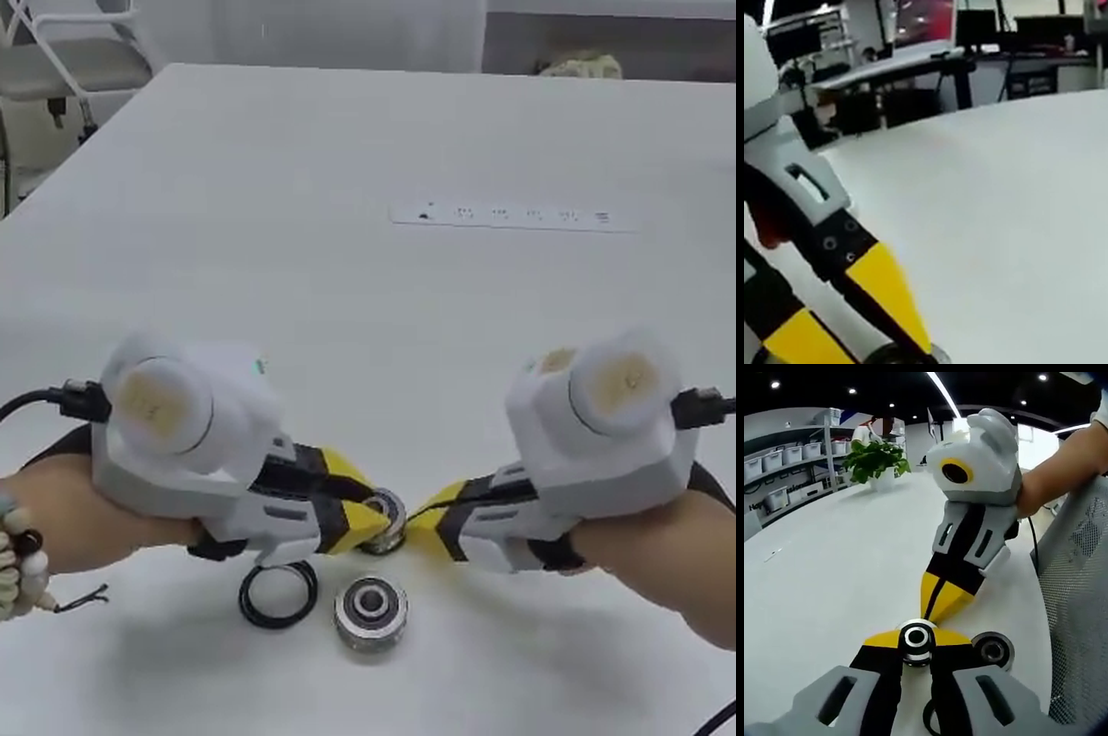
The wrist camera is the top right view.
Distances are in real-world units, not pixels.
Q1. What's the as-the-crow-flies distance from the spot at <930, 179> to the spot at <871, 137>?
A1. 21.6 centimetres

Q2. the spot at <871, 137> or the spot at <802, 338> nearer to camera
A2. The spot at <802, 338>

Q3. So how far away from us is the spot at <820, 112> in this picture?
A3. 322.0 centimetres

